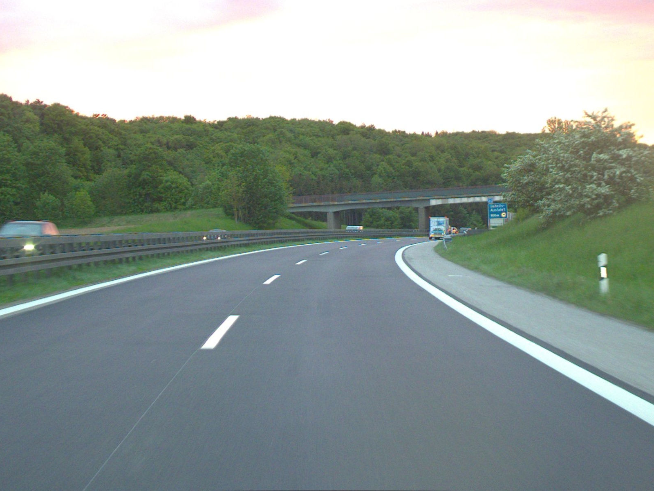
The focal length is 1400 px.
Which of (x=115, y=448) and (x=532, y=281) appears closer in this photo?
(x=115, y=448)

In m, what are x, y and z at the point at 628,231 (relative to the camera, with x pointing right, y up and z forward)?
(10.05, 0.45, 46.76)

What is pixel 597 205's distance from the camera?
57401 millimetres

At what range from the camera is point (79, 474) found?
838 centimetres

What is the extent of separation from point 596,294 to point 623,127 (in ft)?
107

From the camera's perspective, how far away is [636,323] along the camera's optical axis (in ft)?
67.7

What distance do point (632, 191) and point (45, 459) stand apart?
50.2m

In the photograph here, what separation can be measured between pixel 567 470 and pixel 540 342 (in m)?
9.21

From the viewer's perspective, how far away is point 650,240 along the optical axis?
129ft

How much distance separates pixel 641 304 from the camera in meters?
22.3

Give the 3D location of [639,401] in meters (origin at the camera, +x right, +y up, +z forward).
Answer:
(2.65, -1.31, 11.89)

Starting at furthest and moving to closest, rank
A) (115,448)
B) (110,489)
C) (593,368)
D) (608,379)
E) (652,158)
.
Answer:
(652,158), (593,368), (608,379), (115,448), (110,489)

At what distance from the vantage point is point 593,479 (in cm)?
829

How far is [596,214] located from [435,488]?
52.5m

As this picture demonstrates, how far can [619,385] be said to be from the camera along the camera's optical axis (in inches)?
514

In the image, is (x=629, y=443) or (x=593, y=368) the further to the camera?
(x=593, y=368)

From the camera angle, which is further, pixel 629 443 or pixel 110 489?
pixel 629 443

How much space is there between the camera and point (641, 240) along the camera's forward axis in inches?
1560

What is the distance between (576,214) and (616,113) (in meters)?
8.65

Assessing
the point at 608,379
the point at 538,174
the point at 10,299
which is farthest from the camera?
the point at 538,174

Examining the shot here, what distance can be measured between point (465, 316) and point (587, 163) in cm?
3571

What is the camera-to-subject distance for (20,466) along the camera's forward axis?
28.3 feet

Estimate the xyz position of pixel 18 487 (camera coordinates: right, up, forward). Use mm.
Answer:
(-1757, -1363, 7972)
